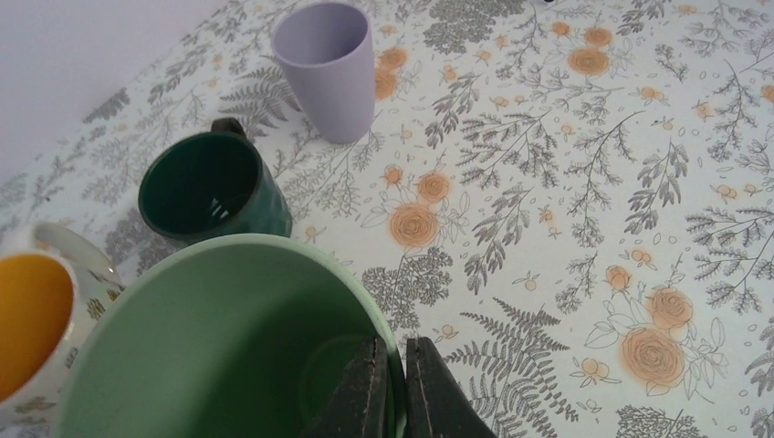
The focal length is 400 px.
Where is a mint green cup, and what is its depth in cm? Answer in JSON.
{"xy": [214, 358], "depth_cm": 13.4}
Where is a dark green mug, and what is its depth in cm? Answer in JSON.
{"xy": [211, 195], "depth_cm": 32.7}
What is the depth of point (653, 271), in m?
0.298
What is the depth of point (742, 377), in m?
0.260
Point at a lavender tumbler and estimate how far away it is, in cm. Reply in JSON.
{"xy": [320, 40], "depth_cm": 34.2}
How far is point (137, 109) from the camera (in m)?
0.437
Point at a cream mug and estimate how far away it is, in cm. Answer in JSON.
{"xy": [57, 294], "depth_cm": 23.2}
